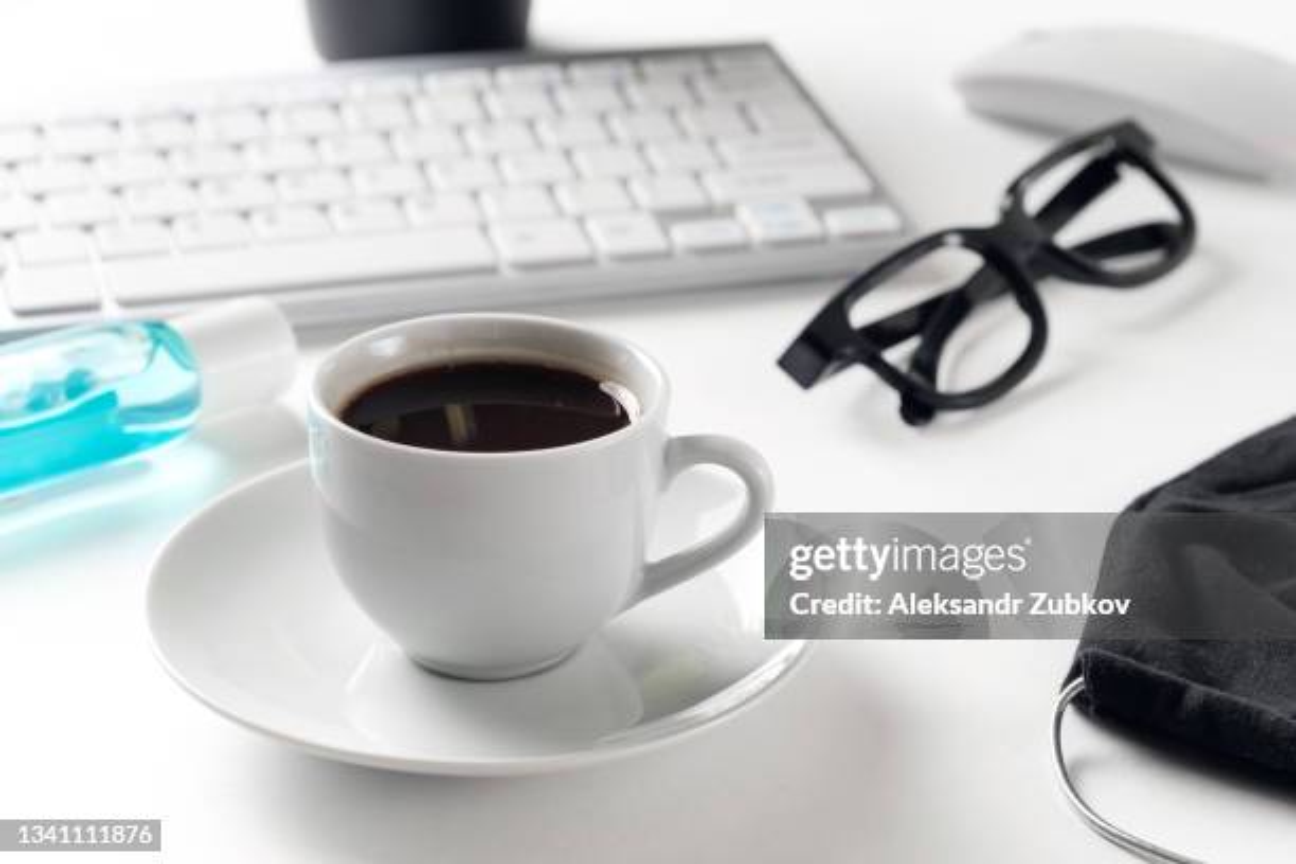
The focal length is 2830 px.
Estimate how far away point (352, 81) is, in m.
0.78
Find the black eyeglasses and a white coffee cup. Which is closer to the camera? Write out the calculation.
Black eyeglasses: at (1004, 274), depth: about 71.4 cm
White coffee cup: at (509, 509), depth: about 51.5 cm
Comparison: 51.5 < 71.4
Closer to the camera: white coffee cup
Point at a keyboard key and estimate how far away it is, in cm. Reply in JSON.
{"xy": [299, 263], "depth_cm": 68.2}
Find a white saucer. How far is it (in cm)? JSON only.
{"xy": [416, 718], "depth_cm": 52.5}
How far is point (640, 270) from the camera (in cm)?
70.4
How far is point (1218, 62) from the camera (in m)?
0.82
